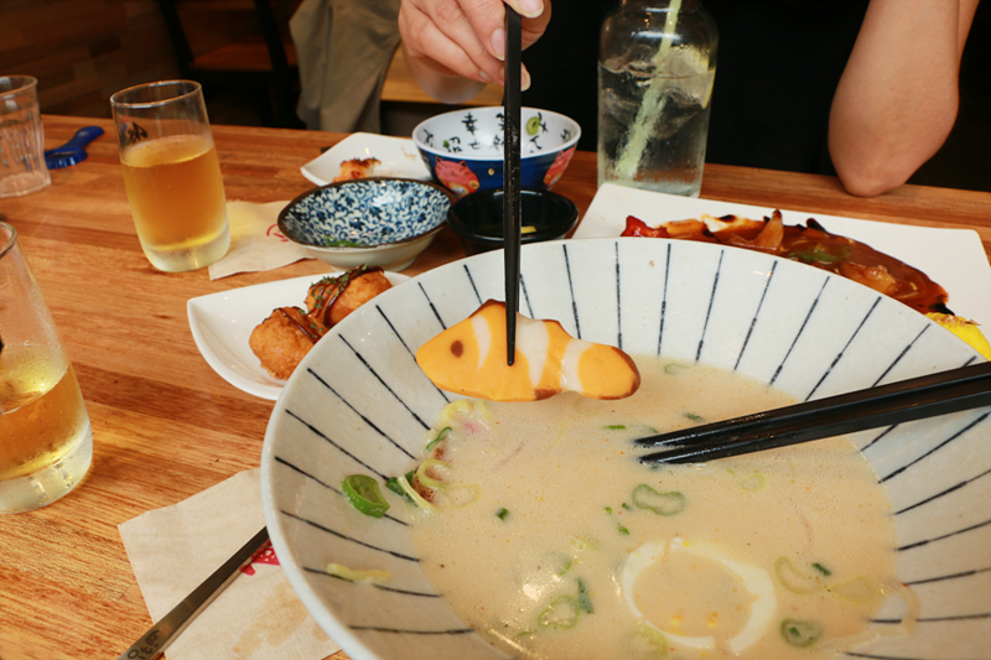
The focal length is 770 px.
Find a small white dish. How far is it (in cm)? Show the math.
Pixel: (238, 323)
Endpoints: (203, 358), (399, 274)
Size in pixels = sqrt((399 - 203)^2 + (358 - 274)^2) = 213 px
Physical size ≈ 10.5 cm
Depth = focal length * physical size / size in pixels = 770 * 10.5 / 213 = 38.0 cm
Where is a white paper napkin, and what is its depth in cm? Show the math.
Pixel: (255, 240)
Endpoints: (211, 279), (288, 202)
Size in pixels = sqrt((288 - 211)^2 + (279 - 202)^2) = 109 px
Physical size ≈ 6.7 cm
Depth = focal length * physical size / size in pixels = 770 * 6.7 / 109 = 47.3 cm
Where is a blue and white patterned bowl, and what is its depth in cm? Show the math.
Pixel: (367, 221)
Endpoints: (279, 228), (446, 214)
Size in pixels = sqrt((446 - 279)^2 + (228 - 214)^2) = 168 px
Physical size ≈ 10.2 cm
Depth = focal length * physical size / size in pixels = 770 * 10.2 / 168 = 46.7 cm
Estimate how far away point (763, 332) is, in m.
0.333
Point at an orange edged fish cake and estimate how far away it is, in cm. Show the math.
Pixel: (530, 367)
Endpoints: (419, 349), (639, 374)
Size in pixels = sqrt((639 - 419)^2 + (374 - 349)^2) = 221 px
Physical size ≈ 8.5 cm
Depth = focal length * physical size / size in pixels = 770 * 8.5 / 221 = 29.6 cm
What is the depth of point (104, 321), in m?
0.405
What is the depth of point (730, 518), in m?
0.276
